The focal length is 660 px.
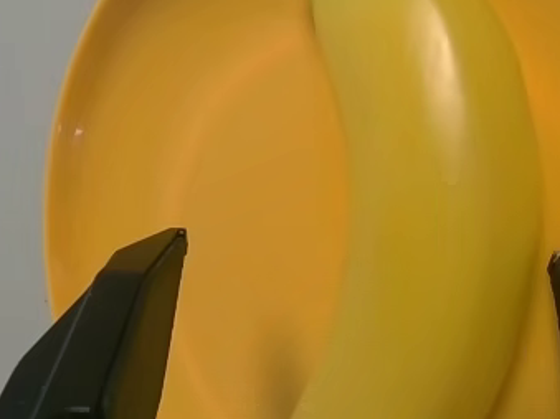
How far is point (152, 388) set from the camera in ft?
0.35

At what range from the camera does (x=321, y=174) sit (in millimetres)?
161

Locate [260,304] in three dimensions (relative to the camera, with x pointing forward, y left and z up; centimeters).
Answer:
(17.6, 0.5, -2.6)

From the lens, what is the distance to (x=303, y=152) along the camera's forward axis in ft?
0.54

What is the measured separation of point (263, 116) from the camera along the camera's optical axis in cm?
17.0

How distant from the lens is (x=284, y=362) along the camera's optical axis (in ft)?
0.56

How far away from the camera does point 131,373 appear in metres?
0.09

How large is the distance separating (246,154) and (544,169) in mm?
77

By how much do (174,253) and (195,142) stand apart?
2.86 inches

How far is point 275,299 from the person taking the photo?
173 millimetres

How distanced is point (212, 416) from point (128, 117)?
0.296 ft

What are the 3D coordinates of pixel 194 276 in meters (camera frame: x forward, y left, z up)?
(0.189, 0.025, -0.019)

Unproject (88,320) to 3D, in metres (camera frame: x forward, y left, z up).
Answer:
(0.093, 0.027, -0.016)

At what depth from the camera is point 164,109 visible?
0.19 meters

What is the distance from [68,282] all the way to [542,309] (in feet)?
0.47

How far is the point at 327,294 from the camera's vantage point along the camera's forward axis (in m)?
0.16
